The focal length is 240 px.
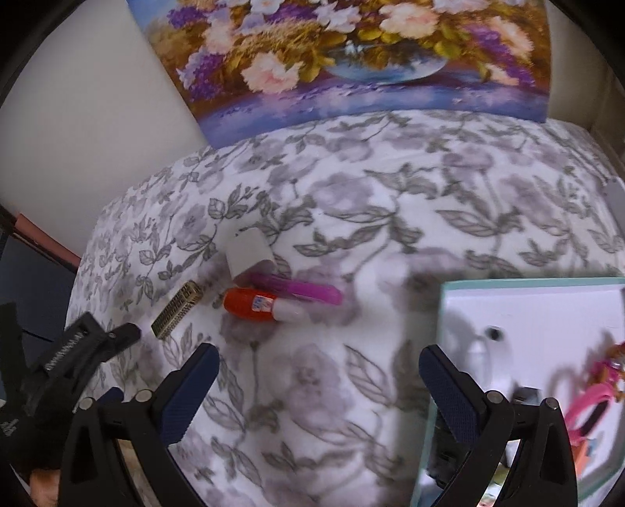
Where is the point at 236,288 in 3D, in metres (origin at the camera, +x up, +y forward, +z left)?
(-0.013, 0.217, 0.076)

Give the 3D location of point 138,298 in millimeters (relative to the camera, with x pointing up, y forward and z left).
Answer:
(-35, 278, 259)

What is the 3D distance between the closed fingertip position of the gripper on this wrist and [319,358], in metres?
0.063

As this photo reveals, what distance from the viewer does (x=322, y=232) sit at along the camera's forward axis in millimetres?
227

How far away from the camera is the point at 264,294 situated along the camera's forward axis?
202 mm

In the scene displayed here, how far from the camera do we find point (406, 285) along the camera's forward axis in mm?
186

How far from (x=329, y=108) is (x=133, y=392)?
48.2 cm

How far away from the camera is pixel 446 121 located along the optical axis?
243 mm

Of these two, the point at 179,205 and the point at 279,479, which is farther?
the point at 179,205

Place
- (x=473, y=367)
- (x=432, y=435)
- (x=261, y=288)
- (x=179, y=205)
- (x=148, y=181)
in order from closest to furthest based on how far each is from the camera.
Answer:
1. (x=432, y=435)
2. (x=473, y=367)
3. (x=261, y=288)
4. (x=179, y=205)
5. (x=148, y=181)

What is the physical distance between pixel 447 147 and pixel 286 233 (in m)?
0.216

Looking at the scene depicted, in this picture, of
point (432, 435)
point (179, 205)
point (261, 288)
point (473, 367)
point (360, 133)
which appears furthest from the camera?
point (179, 205)

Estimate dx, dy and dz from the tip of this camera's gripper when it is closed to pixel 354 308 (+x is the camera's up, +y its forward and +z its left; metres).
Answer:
(0.009, 0.063, -0.029)

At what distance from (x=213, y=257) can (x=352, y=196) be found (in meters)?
0.159

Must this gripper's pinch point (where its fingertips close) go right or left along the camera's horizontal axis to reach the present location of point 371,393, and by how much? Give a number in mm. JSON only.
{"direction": "right", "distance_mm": 40}

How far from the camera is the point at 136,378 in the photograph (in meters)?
0.228

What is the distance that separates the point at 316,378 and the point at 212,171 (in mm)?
333

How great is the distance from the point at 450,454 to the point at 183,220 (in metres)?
0.397

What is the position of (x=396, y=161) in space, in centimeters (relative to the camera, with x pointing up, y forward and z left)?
(12.6, 23.6, -8.9)

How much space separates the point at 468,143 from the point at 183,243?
0.390 meters

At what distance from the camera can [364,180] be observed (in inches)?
8.87

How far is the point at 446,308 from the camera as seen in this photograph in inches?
6.57

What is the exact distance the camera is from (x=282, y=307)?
0.634 feet

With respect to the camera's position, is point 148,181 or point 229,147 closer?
point 229,147

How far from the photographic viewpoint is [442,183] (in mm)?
209

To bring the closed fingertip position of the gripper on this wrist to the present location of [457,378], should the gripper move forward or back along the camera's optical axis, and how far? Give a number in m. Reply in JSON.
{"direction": "back", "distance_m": 0.055}
